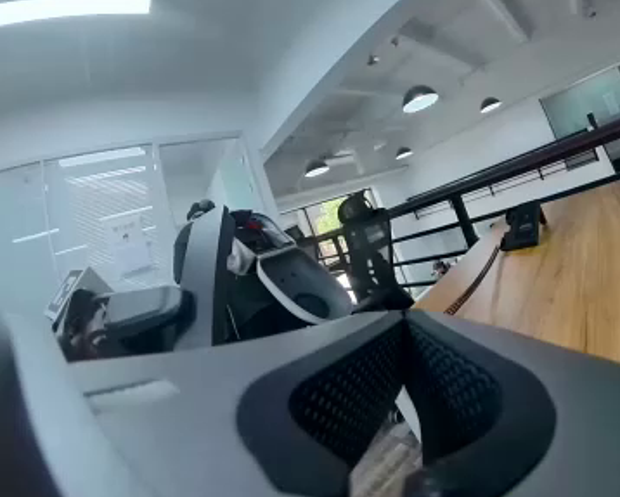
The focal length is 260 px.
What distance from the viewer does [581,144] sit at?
0.666 metres

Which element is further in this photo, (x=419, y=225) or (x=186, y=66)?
(x=419, y=225)

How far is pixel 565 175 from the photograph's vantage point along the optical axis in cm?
380.1

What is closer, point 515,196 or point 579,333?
point 579,333

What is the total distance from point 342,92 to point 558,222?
460.9 centimetres

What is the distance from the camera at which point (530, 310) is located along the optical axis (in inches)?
14.49

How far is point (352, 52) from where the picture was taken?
1562mm

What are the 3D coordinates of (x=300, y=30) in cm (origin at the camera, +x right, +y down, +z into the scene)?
(-23.6, -196.3, 197.9)

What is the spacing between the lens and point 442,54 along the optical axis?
357.4cm

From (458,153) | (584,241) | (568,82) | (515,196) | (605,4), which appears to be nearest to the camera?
(584,241)

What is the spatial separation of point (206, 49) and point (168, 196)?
1739 mm

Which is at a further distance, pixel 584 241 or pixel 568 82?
pixel 568 82

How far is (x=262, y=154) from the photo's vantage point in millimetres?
3271

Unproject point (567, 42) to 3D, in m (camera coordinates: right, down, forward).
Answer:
(4.974, -4.075, 2.477)

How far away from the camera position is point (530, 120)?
4110mm

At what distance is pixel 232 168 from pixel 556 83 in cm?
656.7

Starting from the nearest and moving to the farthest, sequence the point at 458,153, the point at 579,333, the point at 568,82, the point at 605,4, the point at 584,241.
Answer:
the point at 579,333, the point at 584,241, the point at 605,4, the point at 568,82, the point at 458,153

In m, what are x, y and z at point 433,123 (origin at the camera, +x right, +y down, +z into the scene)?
(3.065, -3.180, 5.686)

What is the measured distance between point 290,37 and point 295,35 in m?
0.099

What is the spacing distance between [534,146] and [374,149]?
408.7 centimetres

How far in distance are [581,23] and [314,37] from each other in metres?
5.716

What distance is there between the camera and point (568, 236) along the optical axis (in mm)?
486

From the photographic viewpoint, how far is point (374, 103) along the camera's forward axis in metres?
4.962
